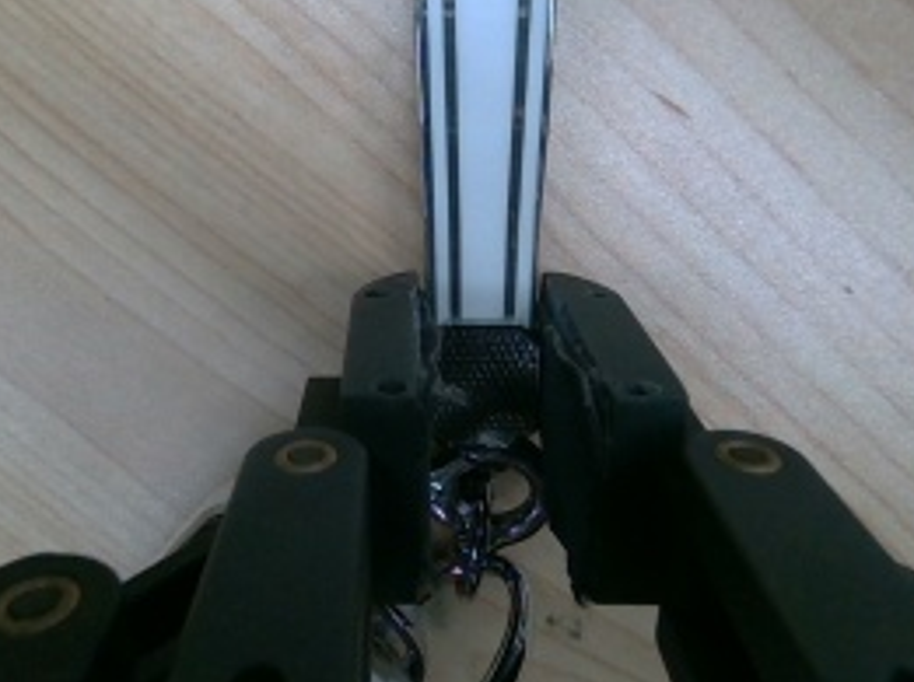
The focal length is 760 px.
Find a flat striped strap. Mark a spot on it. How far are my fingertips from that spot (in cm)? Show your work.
Where the fingertips would meet: at (478, 341), depth ≈ 11.2 cm
Flat striped strap: at (485, 89), depth ≈ 7.9 cm
Ahead = object depth − fingertip depth = 7.9 − 11.2 = -3.3 cm
Right of the fingertips ≈ -0.2 cm
Down from the fingertips ≈ -2.8 cm
Total distance = √(ahead² + right² + down²) = √((-3.3)² + (-0.2)² + (-2.8)²) = 4.3 cm
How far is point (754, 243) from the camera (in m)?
0.108
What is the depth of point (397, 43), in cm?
10.6
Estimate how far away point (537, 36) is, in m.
0.077
